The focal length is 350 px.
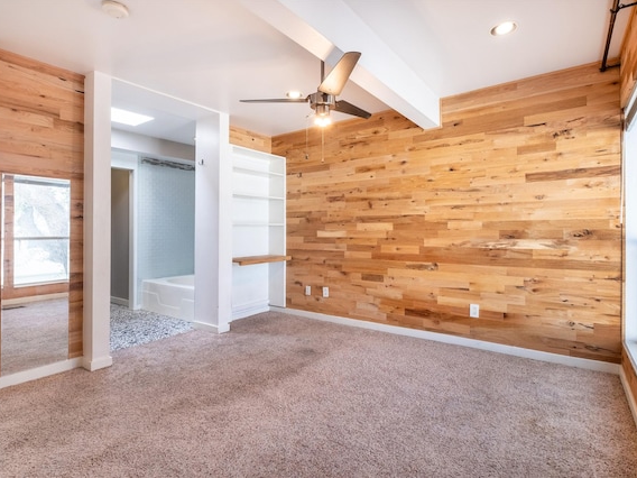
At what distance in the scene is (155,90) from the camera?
341cm

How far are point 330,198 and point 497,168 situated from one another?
78.2 inches

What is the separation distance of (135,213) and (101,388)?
11.0 ft

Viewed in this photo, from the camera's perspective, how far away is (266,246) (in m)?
5.14

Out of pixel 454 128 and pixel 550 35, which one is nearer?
pixel 550 35

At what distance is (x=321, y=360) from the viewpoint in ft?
10.3

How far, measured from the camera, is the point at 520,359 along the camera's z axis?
10.2ft

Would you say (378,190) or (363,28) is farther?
(378,190)

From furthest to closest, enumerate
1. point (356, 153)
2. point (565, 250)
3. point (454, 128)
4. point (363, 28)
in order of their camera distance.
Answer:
point (356, 153), point (454, 128), point (565, 250), point (363, 28)

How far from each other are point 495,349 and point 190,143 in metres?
5.18

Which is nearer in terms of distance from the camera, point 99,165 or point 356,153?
point 99,165

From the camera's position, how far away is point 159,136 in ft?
17.2

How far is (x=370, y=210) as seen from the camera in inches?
164

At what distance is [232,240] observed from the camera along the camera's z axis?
468cm

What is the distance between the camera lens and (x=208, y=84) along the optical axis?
10.8 ft

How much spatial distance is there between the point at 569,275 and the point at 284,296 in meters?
3.36

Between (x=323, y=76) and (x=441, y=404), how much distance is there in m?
2.59

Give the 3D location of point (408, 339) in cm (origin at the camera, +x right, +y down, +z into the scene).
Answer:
(98, 109, 374)

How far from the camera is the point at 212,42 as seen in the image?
99.7 inches

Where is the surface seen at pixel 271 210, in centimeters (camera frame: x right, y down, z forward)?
(-68, -42, 514)

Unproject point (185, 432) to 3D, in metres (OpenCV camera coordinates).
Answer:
(-0.77, 1.13, 2.04)

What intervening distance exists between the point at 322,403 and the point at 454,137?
283 centimetres

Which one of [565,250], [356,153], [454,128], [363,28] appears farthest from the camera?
[356,153]
